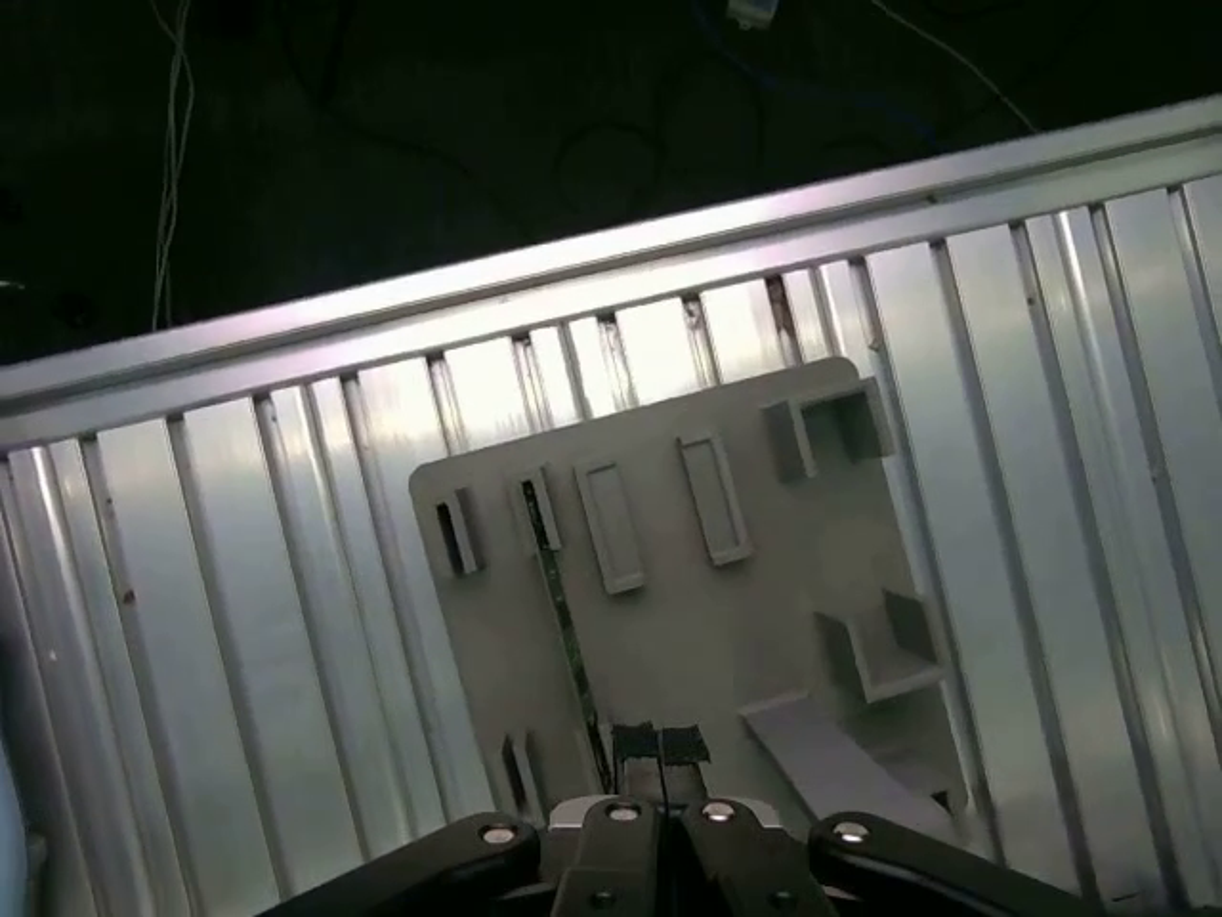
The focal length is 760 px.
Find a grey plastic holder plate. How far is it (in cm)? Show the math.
Position in the image: (707, 549)
Edge pixels: (464, 685), (907, 568)
Size in the image = sqrt((907 - 464)^2 + (685 - 568)^2) = 458 px
Actual size: about 20.5 cm
Distance = focal length * actual size / size in the image = 760 * 20.5 / 458 = 34.0 cm
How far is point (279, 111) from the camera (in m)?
1.16
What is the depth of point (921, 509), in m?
0.35
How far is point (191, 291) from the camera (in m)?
1.15
